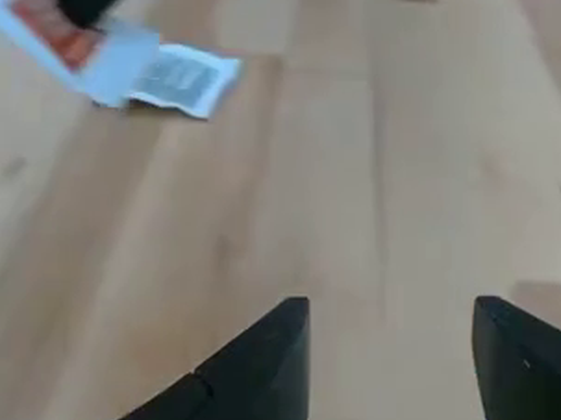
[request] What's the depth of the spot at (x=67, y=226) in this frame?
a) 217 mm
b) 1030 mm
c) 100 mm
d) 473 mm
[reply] a)
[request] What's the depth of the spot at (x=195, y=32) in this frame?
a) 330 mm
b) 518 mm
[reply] a)
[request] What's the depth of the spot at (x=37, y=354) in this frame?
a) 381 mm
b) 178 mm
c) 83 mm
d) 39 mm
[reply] b)
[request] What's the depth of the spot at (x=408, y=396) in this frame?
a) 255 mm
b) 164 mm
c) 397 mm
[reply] b)
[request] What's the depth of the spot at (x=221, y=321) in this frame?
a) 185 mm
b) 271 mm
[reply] a)
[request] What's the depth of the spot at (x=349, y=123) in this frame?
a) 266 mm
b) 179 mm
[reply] a)
